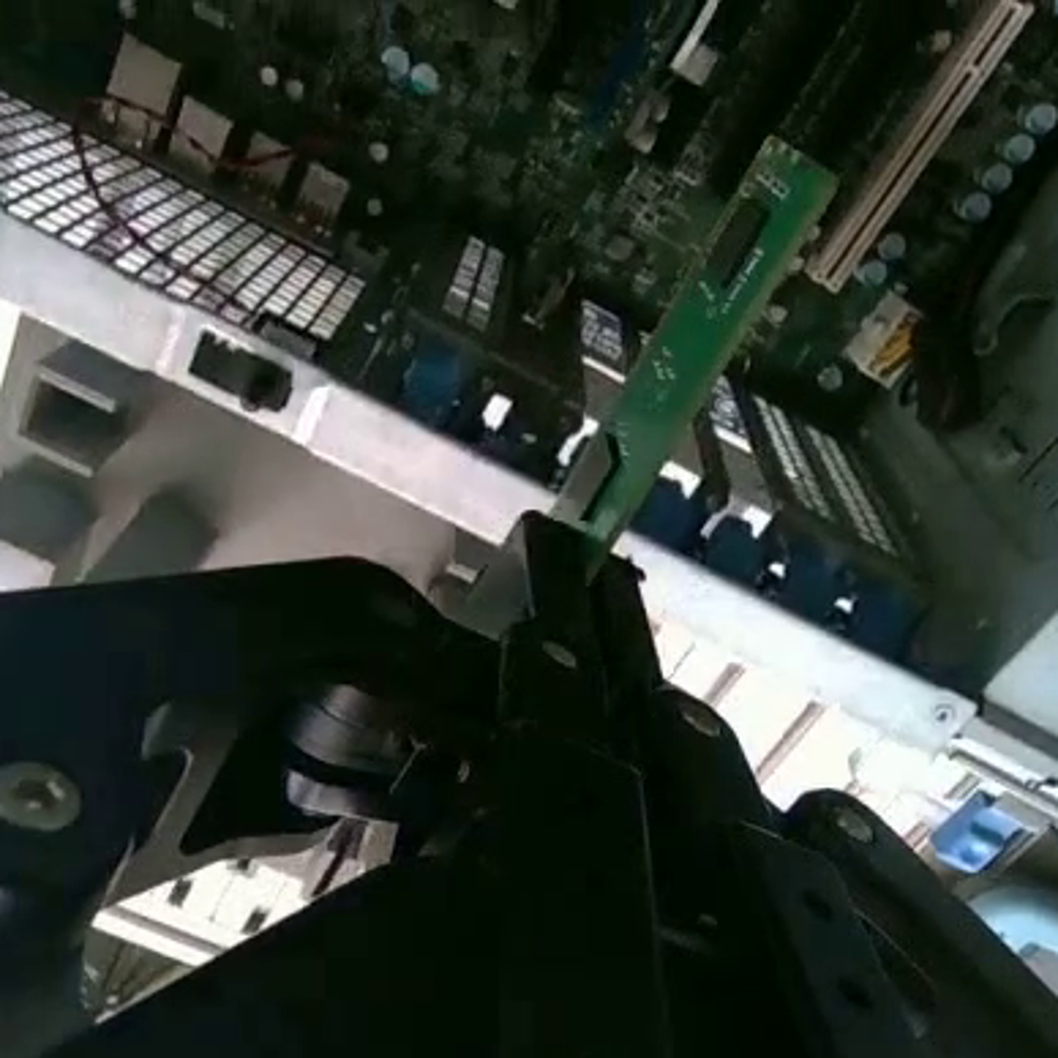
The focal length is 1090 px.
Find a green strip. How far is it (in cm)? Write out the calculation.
Pixel: (786, 189)
Edges: (584, 528), (806, 158)
Apparent span = sqrt((806 - 584)^2 + (528 - 158)^2) = 431 px
Physical span: about 5.9 cm
Distance from the camera = focal length * physical span / apparent span = 1090 * 5.9 / 431 = 14.9 cm
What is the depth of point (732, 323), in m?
0.151
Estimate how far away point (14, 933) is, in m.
0.070
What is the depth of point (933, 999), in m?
0.105
